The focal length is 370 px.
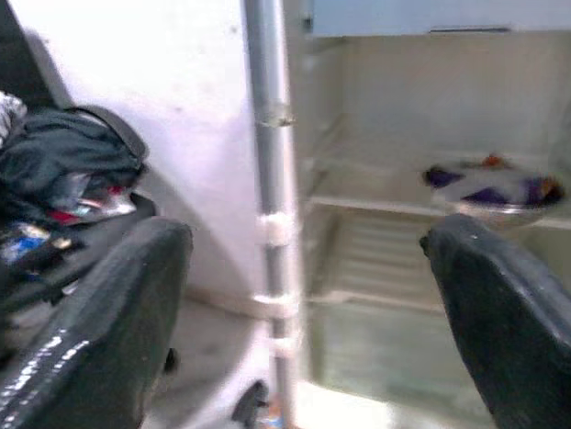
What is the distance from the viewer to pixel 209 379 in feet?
3.229

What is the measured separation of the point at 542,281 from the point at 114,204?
911 mm

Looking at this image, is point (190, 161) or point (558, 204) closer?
point (558, 204)

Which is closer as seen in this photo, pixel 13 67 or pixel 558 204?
pixel 558 204

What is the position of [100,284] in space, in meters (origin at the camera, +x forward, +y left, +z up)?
(0.065, 0.033, -0.012)

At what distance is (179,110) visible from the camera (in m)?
0.845

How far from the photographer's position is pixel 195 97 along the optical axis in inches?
32.09

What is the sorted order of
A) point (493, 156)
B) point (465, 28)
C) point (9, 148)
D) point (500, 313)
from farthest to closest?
point (9, 148)
point (493, 156)
point (465, 28)
point (500, 313)

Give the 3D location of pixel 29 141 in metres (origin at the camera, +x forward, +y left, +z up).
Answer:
(0.833, 0.585, 0.168)

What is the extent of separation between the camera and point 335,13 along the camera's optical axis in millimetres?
349

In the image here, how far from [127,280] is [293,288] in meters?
0.374

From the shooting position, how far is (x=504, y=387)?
0.230 ft

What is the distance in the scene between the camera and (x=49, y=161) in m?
0.817

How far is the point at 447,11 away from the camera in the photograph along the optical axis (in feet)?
1.070

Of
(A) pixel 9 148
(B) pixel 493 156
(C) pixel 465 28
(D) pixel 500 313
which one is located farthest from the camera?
(A) pixel 9 148

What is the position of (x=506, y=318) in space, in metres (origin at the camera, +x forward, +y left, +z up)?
(0.068, -0.041, -0.019)

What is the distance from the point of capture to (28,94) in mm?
922

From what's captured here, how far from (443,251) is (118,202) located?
0.885 meters

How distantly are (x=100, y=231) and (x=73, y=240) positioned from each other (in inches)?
2.18

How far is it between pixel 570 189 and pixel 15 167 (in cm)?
98.0

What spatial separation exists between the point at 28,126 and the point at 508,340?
1.057 metres

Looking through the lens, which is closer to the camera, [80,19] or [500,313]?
[500,313]

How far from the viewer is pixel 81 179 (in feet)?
2.713
